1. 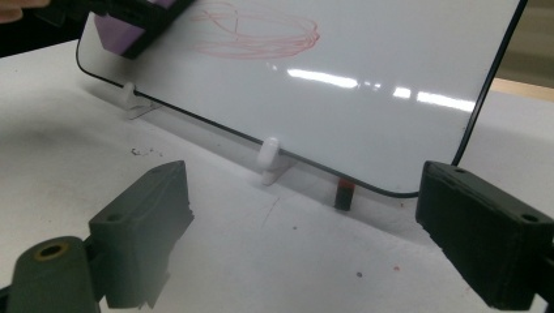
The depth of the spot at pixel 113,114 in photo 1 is 29 cm.
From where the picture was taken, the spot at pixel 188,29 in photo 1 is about 25 cm away.
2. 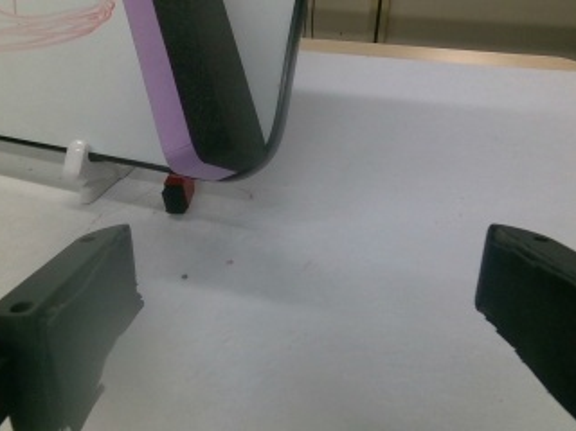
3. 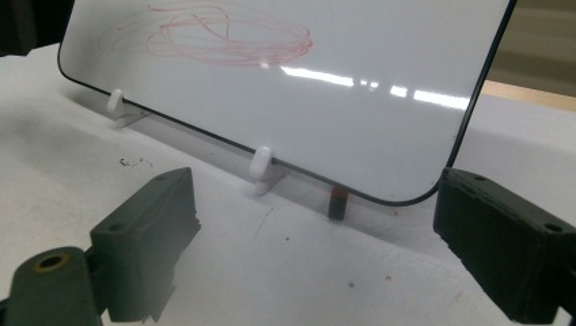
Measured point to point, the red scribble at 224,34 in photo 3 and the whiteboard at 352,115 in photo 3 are 12 cm apart.
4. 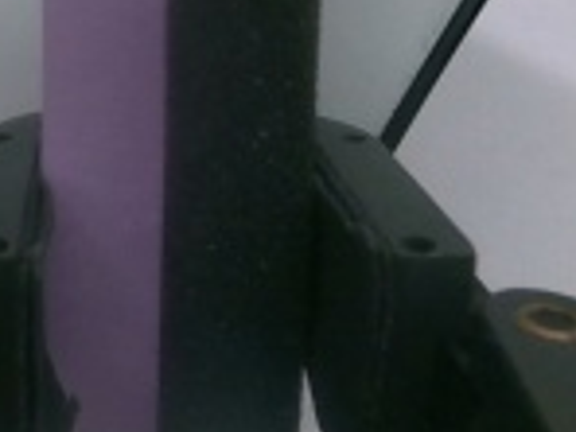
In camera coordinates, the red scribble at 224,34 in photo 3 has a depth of 23 cm.
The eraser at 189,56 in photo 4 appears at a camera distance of 8 cm.
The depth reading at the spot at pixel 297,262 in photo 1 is 16 cm.
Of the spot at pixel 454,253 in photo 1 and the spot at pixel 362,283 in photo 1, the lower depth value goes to the spot at pixel 454,253 in photo 1.
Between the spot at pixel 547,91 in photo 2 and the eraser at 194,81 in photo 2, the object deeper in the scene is the spot at pixel 547,91 in photo 2.
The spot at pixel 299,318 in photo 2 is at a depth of 16 cm.
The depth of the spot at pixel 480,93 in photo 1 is 15 cm.
